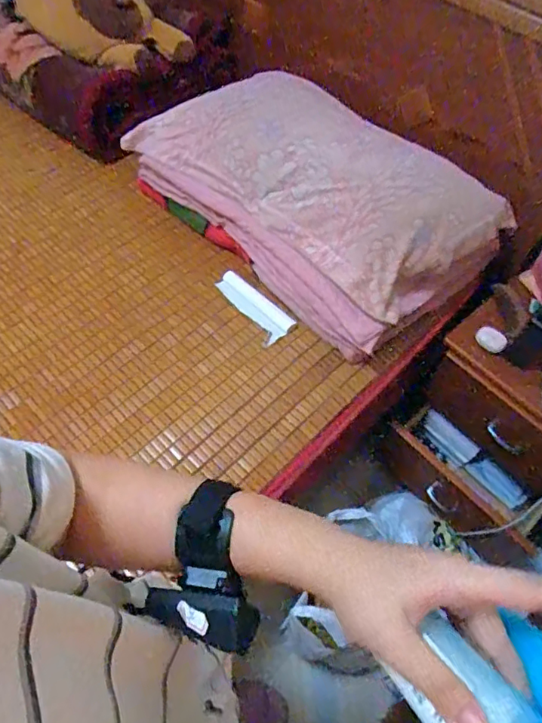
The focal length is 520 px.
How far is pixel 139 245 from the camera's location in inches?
47.67

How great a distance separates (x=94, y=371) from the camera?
3.304ft

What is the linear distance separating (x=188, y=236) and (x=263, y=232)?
19.8cm

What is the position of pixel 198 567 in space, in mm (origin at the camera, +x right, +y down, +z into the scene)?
(-46, 131, 330)

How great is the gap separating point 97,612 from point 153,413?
721 millimetres

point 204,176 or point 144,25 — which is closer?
point 204,176

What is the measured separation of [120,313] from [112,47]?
768mm

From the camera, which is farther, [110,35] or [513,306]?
[110,35]

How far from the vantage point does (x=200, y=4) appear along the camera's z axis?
1.27 meters

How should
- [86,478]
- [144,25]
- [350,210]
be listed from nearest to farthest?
[86,478] → [350,210] → [144,25]

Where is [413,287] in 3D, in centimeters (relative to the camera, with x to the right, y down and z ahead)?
(27.8, -14.5, 101.3)

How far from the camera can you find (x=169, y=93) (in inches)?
60.96

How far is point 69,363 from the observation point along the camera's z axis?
1067 millimetres

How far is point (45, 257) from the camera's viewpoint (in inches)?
47.04

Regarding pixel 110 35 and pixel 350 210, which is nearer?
pixel 350 210

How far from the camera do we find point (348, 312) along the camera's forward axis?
3.423ft

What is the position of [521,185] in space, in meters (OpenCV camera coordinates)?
(0.563, -0.395, 1.163)

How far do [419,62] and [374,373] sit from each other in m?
0.76

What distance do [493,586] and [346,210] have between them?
889 millimetres

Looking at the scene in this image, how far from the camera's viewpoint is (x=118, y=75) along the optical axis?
56.68 inches

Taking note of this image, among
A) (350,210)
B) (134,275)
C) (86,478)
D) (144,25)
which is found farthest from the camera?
(144,25)

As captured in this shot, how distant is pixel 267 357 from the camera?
106.2 centimetres

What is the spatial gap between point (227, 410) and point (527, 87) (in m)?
0.94
